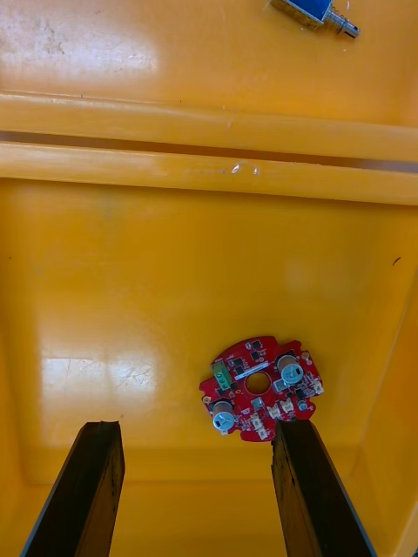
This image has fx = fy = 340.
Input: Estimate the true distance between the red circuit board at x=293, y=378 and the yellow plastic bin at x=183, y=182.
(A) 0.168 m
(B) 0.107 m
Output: A
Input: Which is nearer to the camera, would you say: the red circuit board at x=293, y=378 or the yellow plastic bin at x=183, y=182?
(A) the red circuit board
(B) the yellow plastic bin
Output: B
